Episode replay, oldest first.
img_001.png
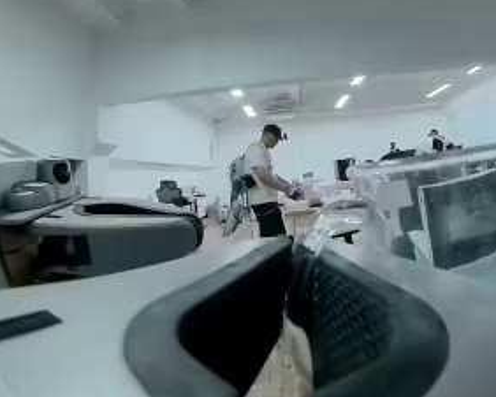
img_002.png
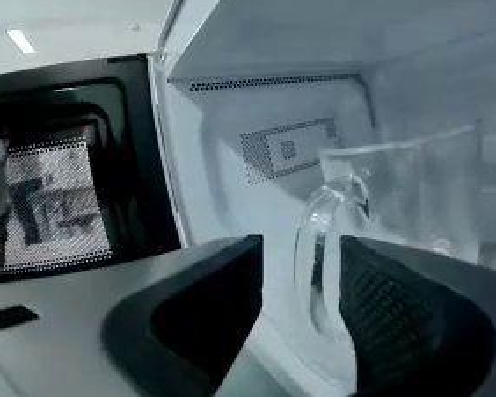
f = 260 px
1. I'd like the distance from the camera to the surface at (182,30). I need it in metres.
0.14
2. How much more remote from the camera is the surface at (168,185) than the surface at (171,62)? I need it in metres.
0.06
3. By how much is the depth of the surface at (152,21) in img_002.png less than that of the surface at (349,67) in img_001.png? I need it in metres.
0.49
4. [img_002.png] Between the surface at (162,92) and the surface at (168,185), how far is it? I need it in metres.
0.08
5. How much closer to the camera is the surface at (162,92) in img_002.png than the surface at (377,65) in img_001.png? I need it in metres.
2.33
